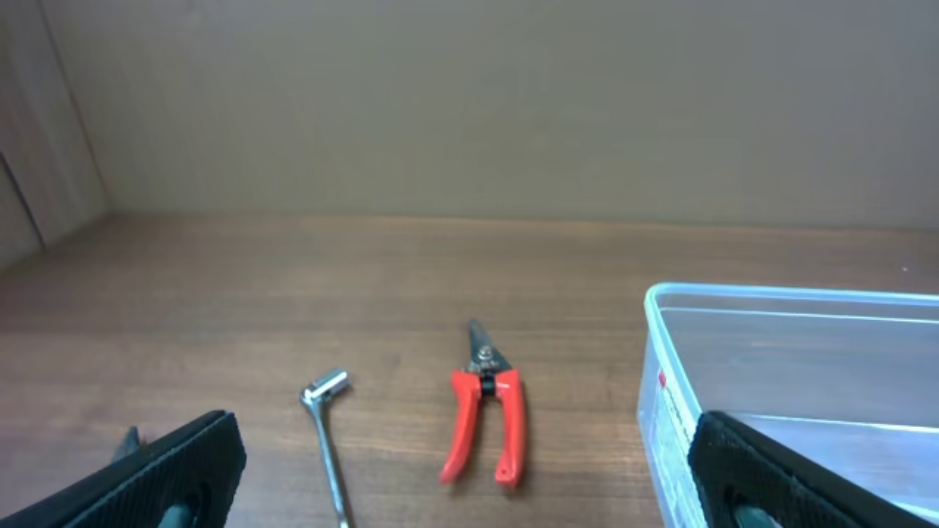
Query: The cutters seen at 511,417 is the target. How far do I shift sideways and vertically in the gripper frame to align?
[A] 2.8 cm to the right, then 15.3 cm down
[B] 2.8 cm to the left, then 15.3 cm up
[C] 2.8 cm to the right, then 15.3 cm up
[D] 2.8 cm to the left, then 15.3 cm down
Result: A
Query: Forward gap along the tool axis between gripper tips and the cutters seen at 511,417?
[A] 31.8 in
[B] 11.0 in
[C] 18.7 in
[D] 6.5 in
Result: D
